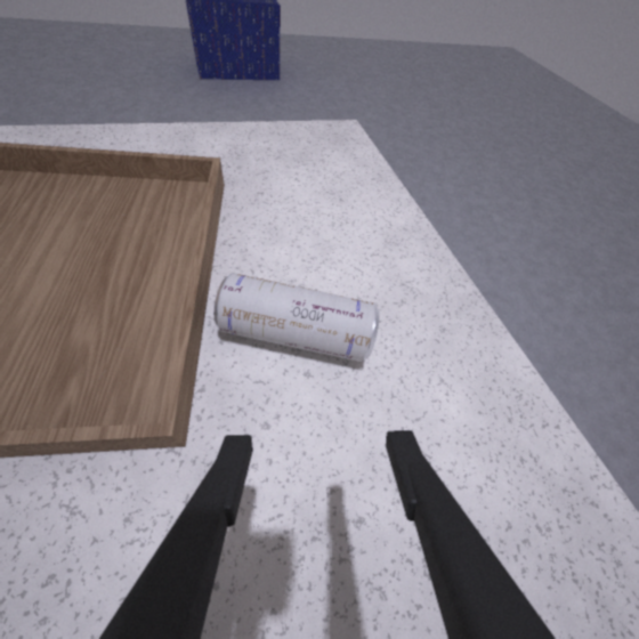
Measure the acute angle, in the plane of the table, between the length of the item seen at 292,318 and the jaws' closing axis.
about 12°
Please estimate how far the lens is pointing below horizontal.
about 56°
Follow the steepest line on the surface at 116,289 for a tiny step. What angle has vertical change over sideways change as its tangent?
about 0°
